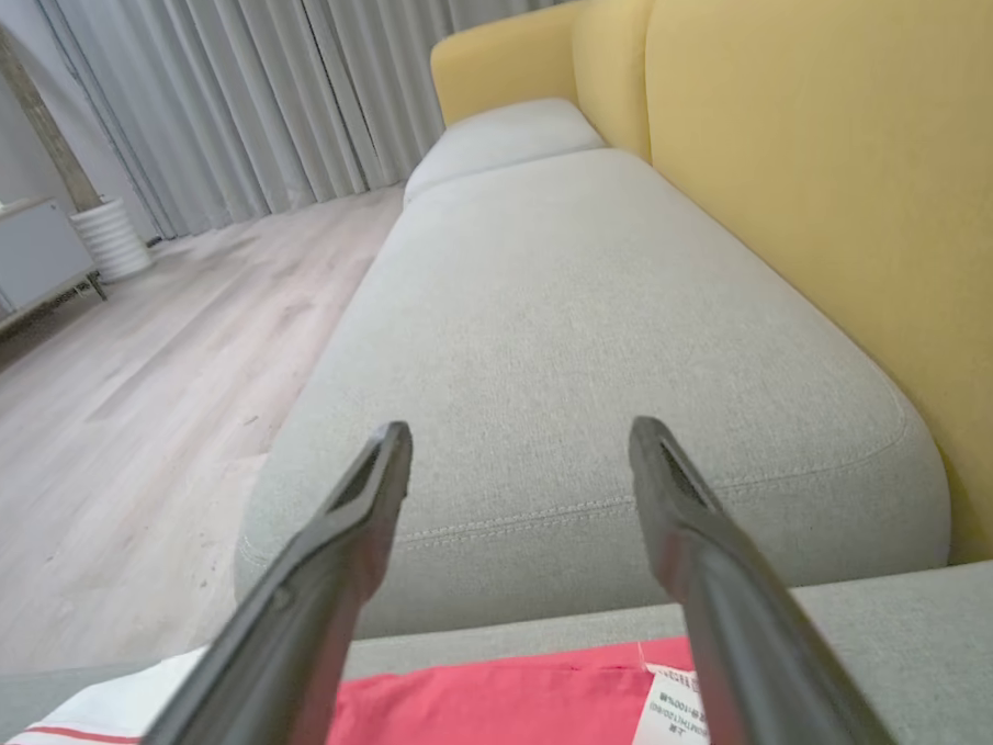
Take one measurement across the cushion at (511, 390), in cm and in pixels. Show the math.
Physical size ≈ 52.1 cm
Edge pixels: (288, 419), (855, 347)
Size in the image = √((855 − 288)² + (419 − 347)²) = 572 px
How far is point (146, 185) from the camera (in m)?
3.231
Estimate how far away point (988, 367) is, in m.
0.360
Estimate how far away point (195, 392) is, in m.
1.467
